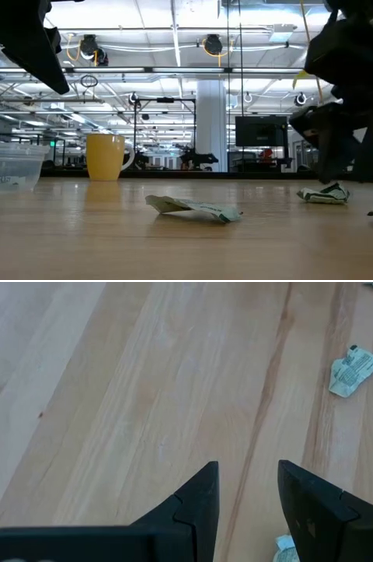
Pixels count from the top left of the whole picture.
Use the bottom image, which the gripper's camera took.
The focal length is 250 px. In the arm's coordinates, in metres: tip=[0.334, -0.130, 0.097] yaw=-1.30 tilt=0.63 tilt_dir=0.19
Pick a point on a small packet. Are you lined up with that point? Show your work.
Small packet: at (352, 369)
Where the gripper would land if lowered vertically: (228, 481)
Error right in the picture ≈ 0.114 m
Error up in the picture ≈ 0.100 m
Picture right, in the arm's axes = (cos(yaw), sin(yaw)) = (cos(-1.30), sin(-1.30)) = (0.267, -0.964)
Picture up, in the arm's axes = (-sin(yaw), cos(yaw)) = (0.964, 0.267)
Move = error right * picture right + error up * picture up = 0.114 * (0.267, -0.964) + 0.100 * (0.964, 0.267) = (0.127, -0.083) m
New position = tip + move = (0.334, -0.130) + (0.127, -0.083) = (0.461, -0.213) m
Distance to move = sqrt(0.127^2 + (-0.083)^2) = 0.152 m
Lined up (within 0.02 m)? 0.152 >= 0.02, so no
